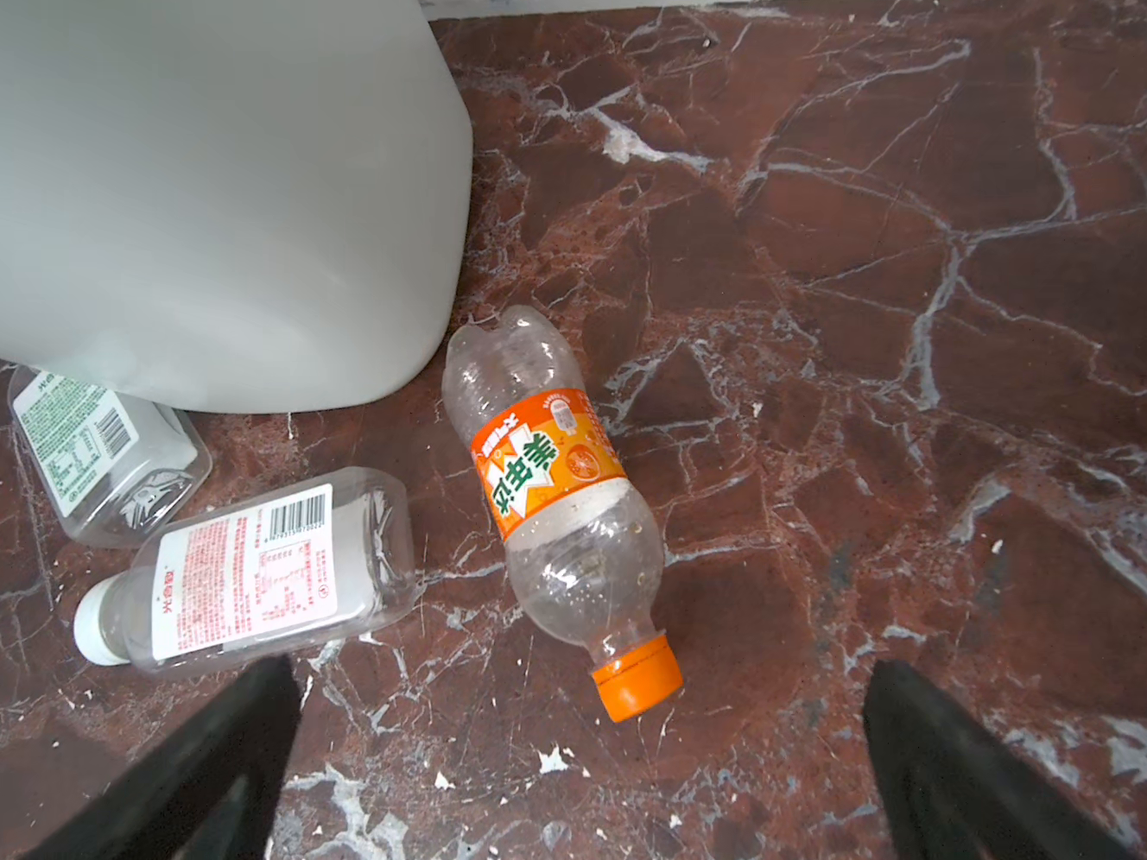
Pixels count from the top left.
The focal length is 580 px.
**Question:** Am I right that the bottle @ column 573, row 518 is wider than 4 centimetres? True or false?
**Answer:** True

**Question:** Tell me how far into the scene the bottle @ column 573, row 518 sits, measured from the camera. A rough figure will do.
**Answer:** 22 centimetres

